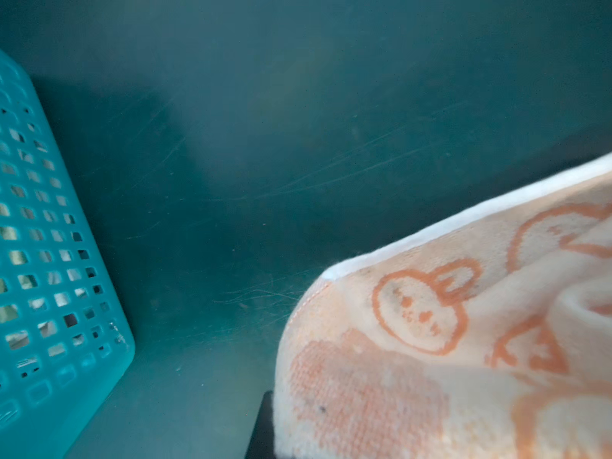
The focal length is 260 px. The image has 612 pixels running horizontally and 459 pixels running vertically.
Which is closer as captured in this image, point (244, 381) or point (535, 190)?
point (535, 190)

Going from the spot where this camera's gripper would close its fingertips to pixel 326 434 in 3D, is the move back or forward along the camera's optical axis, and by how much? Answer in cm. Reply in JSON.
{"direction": "back", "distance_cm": 1.9}

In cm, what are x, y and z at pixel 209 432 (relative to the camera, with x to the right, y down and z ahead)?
(-6.6, 12.9, 16.2)

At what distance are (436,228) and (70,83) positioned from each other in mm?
235

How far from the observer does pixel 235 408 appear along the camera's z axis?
0.521ft

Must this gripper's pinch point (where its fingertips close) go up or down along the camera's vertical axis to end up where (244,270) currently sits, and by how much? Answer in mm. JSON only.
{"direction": "up", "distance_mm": 32}

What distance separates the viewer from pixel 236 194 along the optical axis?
150 millimetres

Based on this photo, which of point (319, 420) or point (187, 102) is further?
point (187, 102)

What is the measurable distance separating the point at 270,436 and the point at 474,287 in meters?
0.114

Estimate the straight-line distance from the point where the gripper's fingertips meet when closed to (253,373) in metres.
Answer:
0.076

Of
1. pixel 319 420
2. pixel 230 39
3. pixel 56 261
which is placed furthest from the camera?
pixel 230 39

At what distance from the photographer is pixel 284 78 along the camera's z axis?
0.144 m

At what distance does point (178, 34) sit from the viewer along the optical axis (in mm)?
147

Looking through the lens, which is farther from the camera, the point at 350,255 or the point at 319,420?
the point at 350,255

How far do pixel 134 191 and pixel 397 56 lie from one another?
0.547 feet

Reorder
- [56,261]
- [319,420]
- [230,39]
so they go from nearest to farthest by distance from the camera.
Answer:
1. [319,420]
2. [56,261]
3. [230,39]

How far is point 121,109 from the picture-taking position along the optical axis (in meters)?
0.153

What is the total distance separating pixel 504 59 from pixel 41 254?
0.783 ft

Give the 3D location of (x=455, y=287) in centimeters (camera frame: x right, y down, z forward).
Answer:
(7.3, 2.7, 13.4)

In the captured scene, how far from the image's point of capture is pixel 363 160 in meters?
0.143

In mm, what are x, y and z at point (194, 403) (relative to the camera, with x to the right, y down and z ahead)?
(-76, 110, 161)

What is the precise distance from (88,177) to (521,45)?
24.8 cm

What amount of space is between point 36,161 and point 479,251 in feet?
0.785

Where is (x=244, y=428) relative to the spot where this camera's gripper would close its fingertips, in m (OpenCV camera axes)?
(-0.031, 0.066, 0.069)

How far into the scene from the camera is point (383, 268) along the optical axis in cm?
14.0

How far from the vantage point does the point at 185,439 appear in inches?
6.45

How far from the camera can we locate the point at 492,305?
5.12 inches
